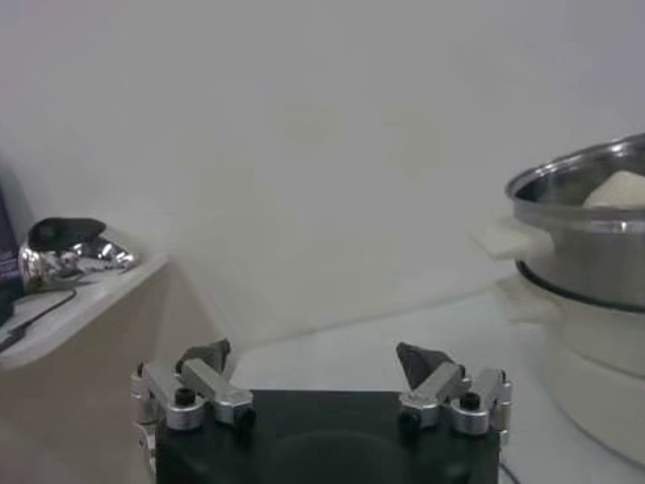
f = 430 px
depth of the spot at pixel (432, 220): 72.2 cm
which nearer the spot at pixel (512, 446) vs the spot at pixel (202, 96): The spot at pixel (512, 446)
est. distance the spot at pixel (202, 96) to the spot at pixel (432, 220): 42.5 cm
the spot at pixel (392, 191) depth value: 71.3 cm
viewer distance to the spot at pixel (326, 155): 70.4 cm
